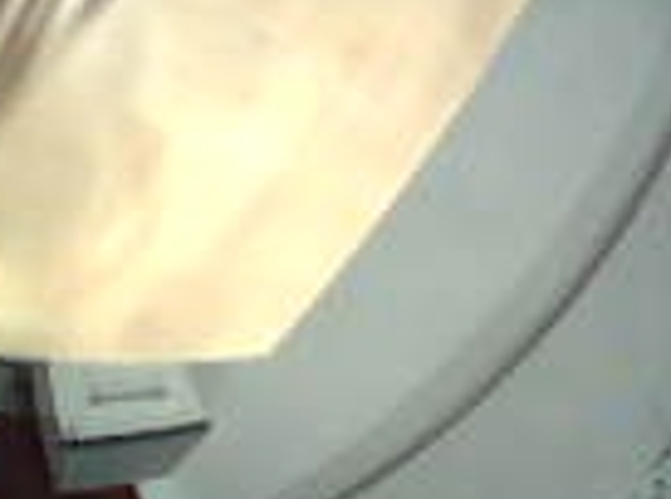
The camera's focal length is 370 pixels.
When you look at this picture and think about how far things are from the camera, which would you say is nearer, the surface at (154, 217) or the surface at (472, 310)?
Answer:
The surface at (154, 217)
Please tell me whether the surface at (247, 70) or the surface at (575, 26) is farther from the camera.
Answer:
The surface at (575, 26)
Depth estimate for the surface at (188, 119), please.
Answer:
14.5cm
I'd like the distance from the camera to the surface at (85, 207).
Answer:
14.7cm
is the camera less than 9cm away from the surface at (208, 139)
Write 1 for yes and 0 for no.
Answer:
0
